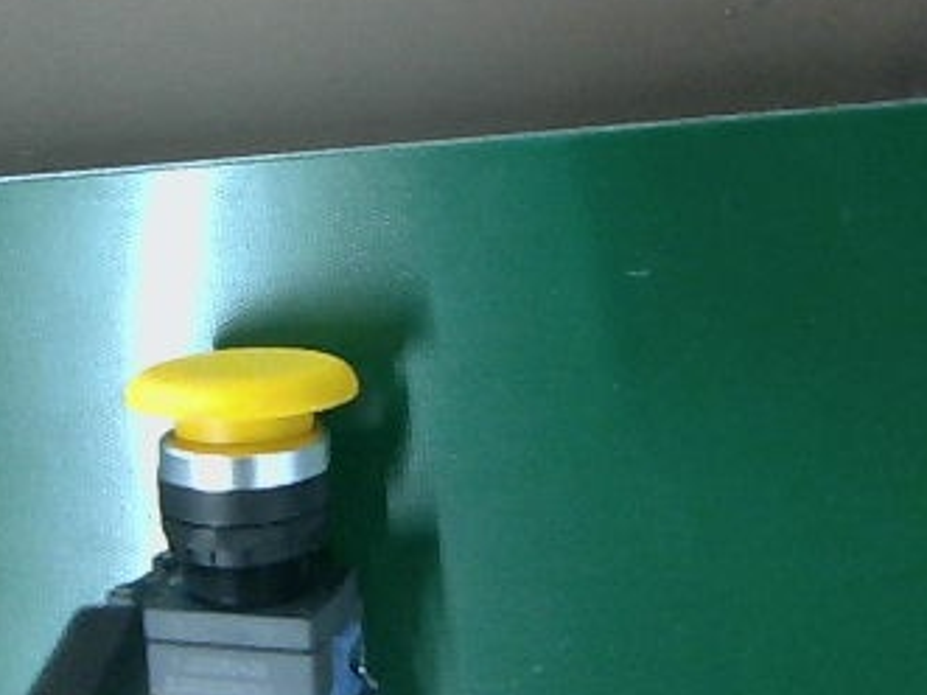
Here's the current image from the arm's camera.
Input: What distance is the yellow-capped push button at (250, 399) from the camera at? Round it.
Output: 22 centimetres
